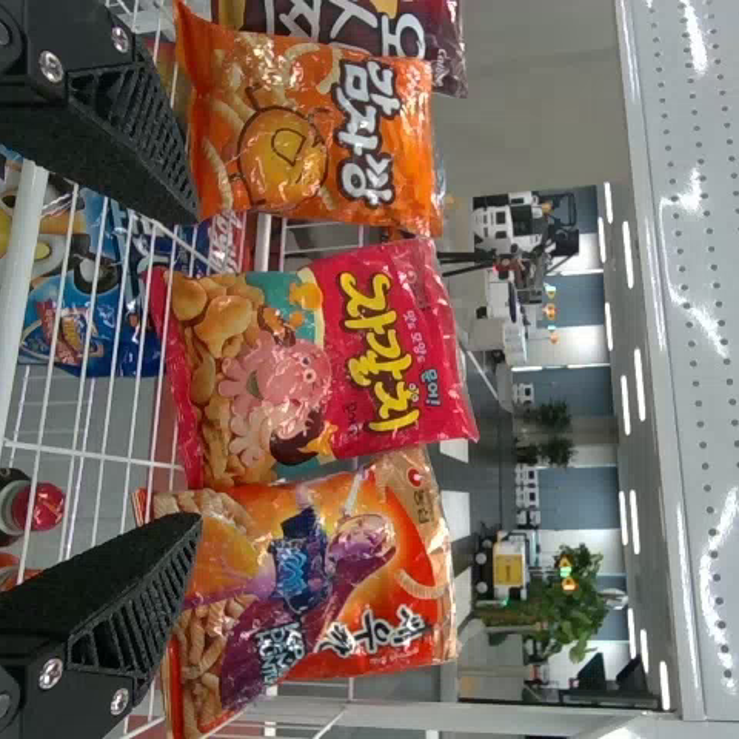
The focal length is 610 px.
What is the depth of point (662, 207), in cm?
51.3
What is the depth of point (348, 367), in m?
0.460
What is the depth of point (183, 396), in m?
0.436
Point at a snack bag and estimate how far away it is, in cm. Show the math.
Location: (313, 131)
Edge pixels: (192, 109), (430, 127)
Span in the image = sqrt((430 - 192)^2 + (127 - 109)^2) = 239 px
Real span ≈ 20.3 cm
Distance from the camera = focal length * real span / span in the image = 610 * 20.3 / 239 = 51.8 cm
